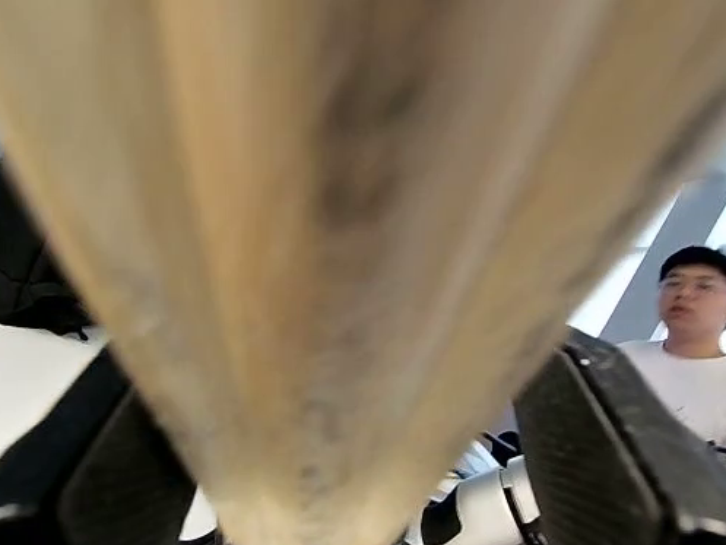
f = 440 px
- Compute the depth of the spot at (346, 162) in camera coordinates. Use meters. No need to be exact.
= 0.03
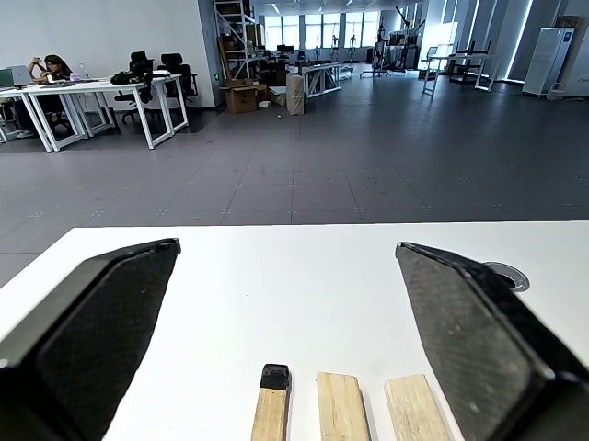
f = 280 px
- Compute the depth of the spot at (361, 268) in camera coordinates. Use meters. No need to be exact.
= 0.40
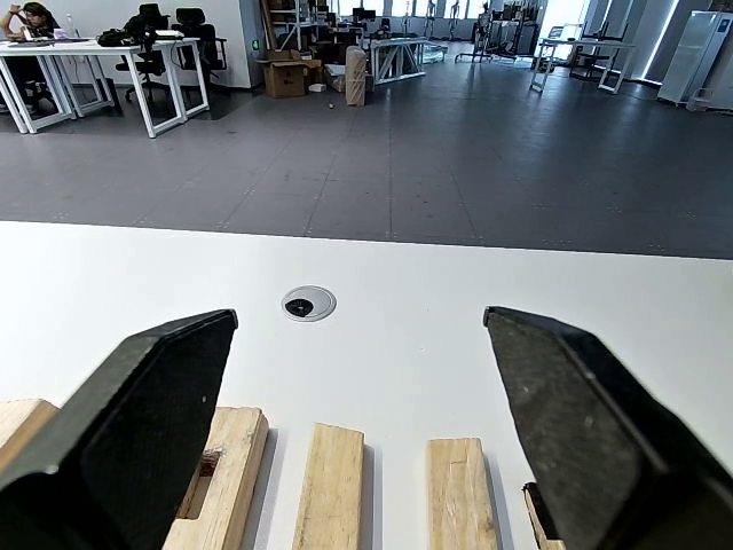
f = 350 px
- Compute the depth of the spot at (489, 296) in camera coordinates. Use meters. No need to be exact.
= 0.38
